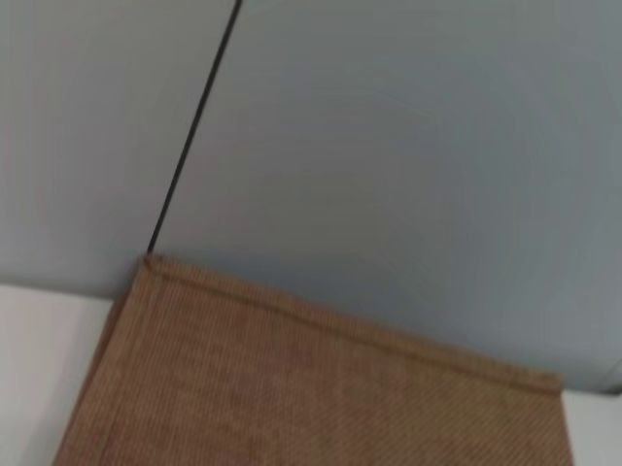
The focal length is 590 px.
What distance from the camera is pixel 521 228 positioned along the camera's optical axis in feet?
1.529

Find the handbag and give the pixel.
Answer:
(321,389)

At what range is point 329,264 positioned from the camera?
485 mm

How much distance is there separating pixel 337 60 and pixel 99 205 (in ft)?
0.655

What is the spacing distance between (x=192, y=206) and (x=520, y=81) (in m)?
0.241

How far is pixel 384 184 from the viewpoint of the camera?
43.6 cm

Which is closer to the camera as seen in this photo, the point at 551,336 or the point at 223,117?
the point at 223,117

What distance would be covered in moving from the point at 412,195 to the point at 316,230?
79mm

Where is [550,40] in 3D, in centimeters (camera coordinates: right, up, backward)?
(14.9, 11.9, -36.3)

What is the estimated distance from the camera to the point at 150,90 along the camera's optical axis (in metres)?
0.382

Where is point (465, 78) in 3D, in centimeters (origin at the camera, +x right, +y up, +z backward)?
(10.1, 9.9, -37.4)

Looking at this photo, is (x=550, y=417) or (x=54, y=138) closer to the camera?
(x=54, y=138)

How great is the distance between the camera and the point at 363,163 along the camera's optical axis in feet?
1.393

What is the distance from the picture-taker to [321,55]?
14.77 inches

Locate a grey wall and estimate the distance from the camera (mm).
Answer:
(389, 146), 415 mm

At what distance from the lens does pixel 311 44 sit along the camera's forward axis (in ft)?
1.217

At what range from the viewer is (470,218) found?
45.9 cm

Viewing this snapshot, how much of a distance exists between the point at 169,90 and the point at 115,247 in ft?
0.459
